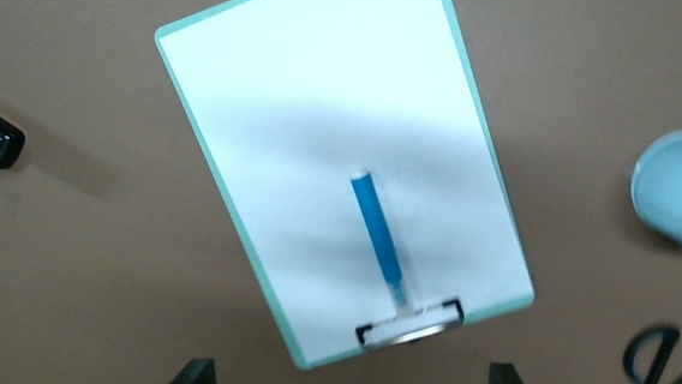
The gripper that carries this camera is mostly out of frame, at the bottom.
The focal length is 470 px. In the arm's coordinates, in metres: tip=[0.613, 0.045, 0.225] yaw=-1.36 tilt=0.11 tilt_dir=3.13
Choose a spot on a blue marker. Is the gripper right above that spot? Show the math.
Blue marker: pixel (364, 187)
Where the gripper would land: (377, 219)
Offset right in the picture ≈ -0.010 m
Offset up in the picture ≈ 0.026 m
Picture right, in the arm's axes = (cos(yaw), sin(yaw)) = (cos(-1.36), sin(-1.36)) = (0.209, -0.978)
Picture up, in the arm's axes = (-sin(yaw), cos(yaw)) = (0.978, 0.209)
Move = offset right × picture right + offset up × picture up = -0.010 × (0.209, -0.978) + 0.026 × (0.978, 0.209) = (0.023, 0.015) m
Target = tip + move = (0.613, 0.045) + (0.023, 0.015) = (0.636, 0.060) m
Distance to move = √(0.023² + 0.015²) = 0.027 m
Lined up (within 0.02 m)? 0.027 ≥ 0.02, so no
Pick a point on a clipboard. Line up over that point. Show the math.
Clipboard: pixel (329, 73)
Where the gripper would land: (377, 219)
Offset right in the picture ≈ -0.036 m
Offset up in the picture ≈ 0.114 m
Picture right, in the arm's axes = (cos(yaw), sin(yaw)) = (cos(-1.36), sin(-1.36)) = (0.209, -0.978)
Picture up, in the arm's axes = (-sin(yaw), cos(yaw)) = (0.978, 0.209)
Move = offset right × picture right + offset up × picture up = -0.036 × (0.209, -0.978) + 0.114 × (0.978, 0.209) = (0.104, 0.059) m
Target = tip + move = (0.613, 0.045) + (0.104, 0.059) = (0.717, 0.104) m
Distance to move = √(0.104² + 0.059²) = 0.120 m
Lined up before moving (within 0.02 m)? 0.120 ≥ 0.02, so no
